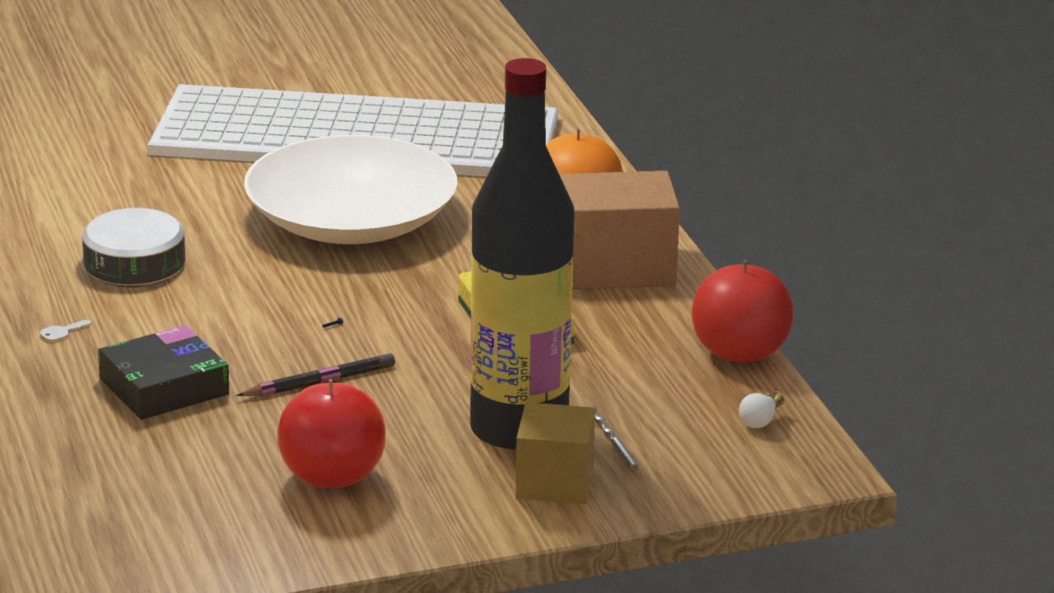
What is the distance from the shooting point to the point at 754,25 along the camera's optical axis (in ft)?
15.945

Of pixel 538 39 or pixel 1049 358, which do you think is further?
pixel 538 39

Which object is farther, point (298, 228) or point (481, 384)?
point (298, 228)

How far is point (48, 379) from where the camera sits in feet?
7.858

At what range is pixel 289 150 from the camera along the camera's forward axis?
268.5 cm

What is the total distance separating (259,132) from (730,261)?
1.487m

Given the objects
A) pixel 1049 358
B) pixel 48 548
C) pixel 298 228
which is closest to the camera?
pixel 48 548

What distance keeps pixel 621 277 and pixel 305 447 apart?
0.418 m

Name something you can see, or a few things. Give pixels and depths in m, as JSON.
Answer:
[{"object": "bulb", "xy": [759, 408], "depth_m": 2.330}, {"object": "bowl", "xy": [351, 187], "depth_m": 2.688}]

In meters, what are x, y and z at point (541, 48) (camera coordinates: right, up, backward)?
(0.023, 0.388, -4.767)

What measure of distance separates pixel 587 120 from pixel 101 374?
2.068 feet

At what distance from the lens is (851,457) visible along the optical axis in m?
2.311

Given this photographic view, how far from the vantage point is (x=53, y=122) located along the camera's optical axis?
2.809 m

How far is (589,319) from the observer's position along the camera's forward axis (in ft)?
8.187

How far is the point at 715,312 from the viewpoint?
7.867ft

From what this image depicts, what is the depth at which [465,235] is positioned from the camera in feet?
8.602

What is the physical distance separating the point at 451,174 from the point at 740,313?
0.363 m

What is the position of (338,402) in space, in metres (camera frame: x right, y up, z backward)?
(-0.138, -0.077, -2.229)
